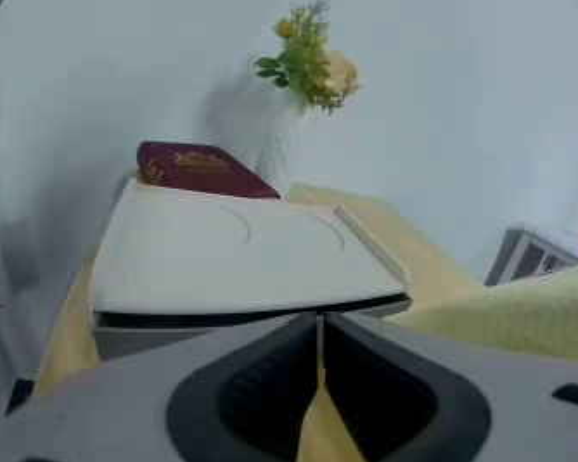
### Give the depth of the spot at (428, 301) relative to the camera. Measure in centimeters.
34.2 centimetres

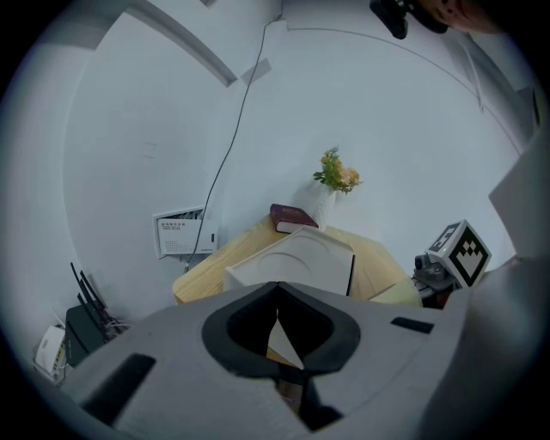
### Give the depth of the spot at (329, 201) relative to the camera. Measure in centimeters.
48.0 centimetres

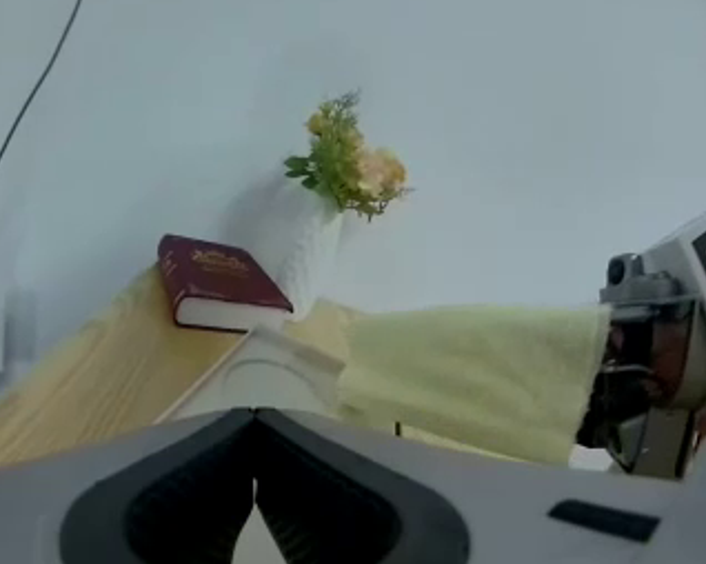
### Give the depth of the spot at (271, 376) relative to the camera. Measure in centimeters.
24.8 centimetres

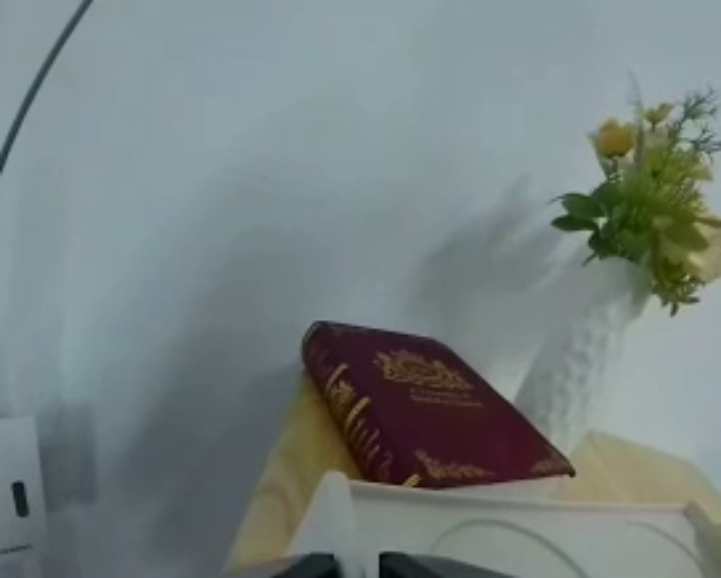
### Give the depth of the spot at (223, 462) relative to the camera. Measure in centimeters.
49.6 centimetres

